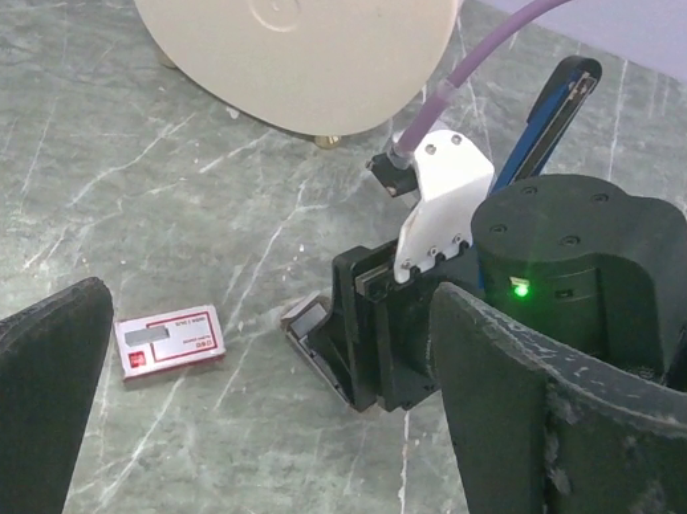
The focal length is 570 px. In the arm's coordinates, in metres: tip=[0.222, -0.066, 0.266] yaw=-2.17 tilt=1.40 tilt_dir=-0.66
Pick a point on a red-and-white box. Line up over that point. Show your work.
Red-and-white box: at (170, 341)
Where the gripper would land: (155, 436)
Error right in the picture ≈ 0.000 m
Error up in the picture ≈ 0.058 m
Picture right, in the arm's axes = (cos(yaw), sin(yaw)) = (cos(-2.17), sin(-2.17)) = (-0.564, -0.826)
Picture up, in the arm's axes = (-sin(yaw), cos(yaw)) = (0.826, -0.564)
Move = error right · picture right + error up · picture up = 0.000 · (-0.564, -0.826) + 0.058 · (0.826, -0.564) = (0.048, -0.033) m
Goal = tip + move = (0.222, -0.066) + (0.048, -0.033) = (0.270, -0.099) m
Length of the move = √(0.048² + (-0.033)²) = 0.058 m
Lined up before moving (within 0.02 m)? 0.058 ≥ 0.02, so no
